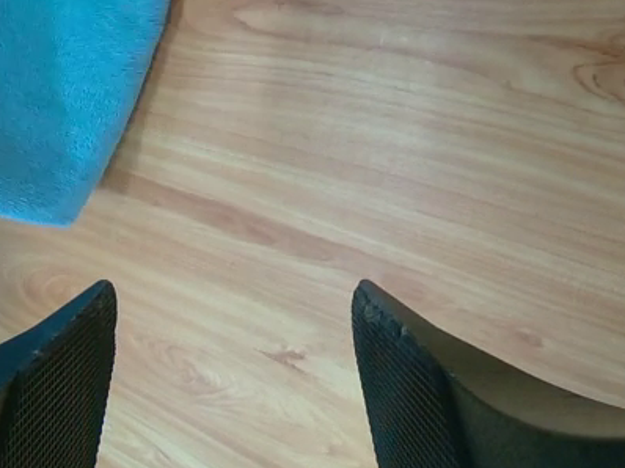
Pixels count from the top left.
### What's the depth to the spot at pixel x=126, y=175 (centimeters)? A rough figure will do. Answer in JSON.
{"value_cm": 30}

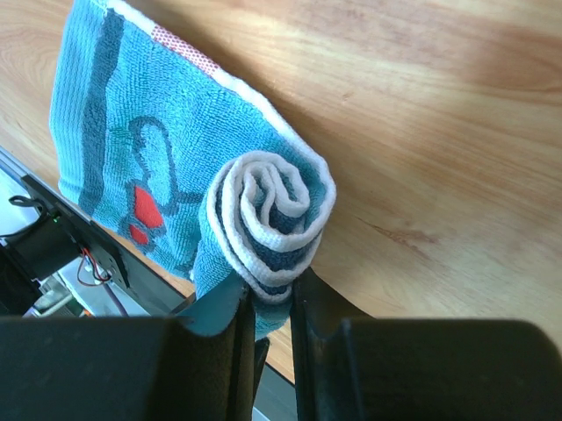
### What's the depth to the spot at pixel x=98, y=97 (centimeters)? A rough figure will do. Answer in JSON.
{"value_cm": 15}

